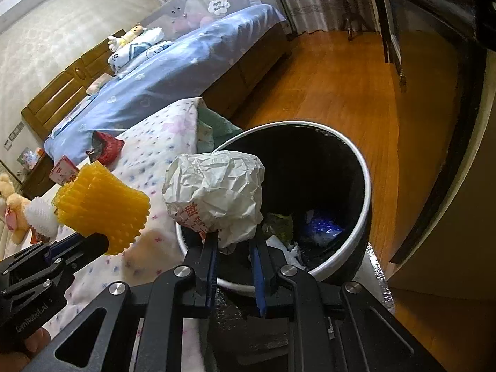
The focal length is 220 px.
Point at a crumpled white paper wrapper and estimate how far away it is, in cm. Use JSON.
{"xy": [216, 197], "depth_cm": 9.1}
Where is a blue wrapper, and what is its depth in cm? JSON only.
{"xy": [324, 226], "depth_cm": 27.4}
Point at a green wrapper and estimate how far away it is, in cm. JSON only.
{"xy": [278, 223], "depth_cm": 33.7}
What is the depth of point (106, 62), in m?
2.111
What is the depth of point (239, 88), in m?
1.149
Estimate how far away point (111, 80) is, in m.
2.032
